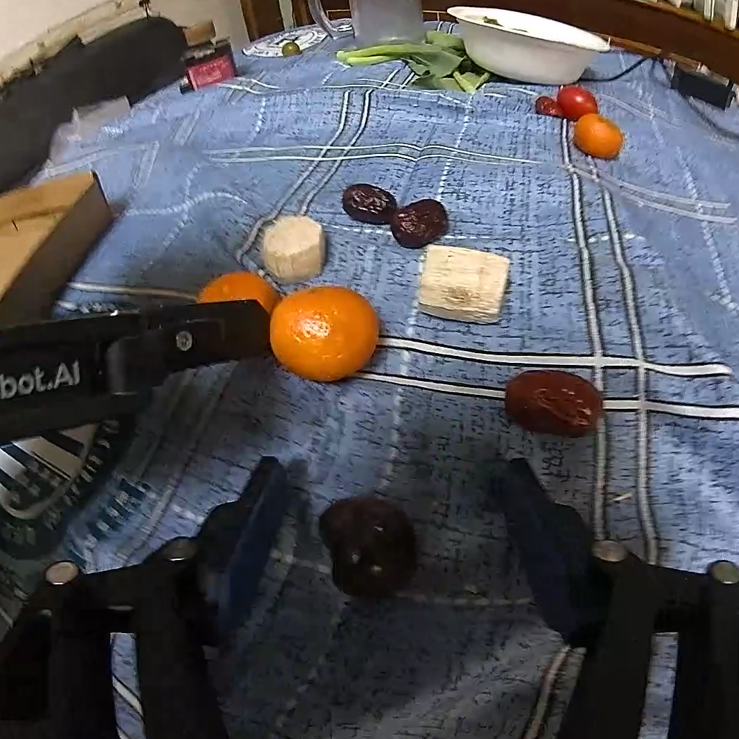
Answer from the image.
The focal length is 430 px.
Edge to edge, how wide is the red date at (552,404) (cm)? 1.9
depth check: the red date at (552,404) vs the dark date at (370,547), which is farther red date
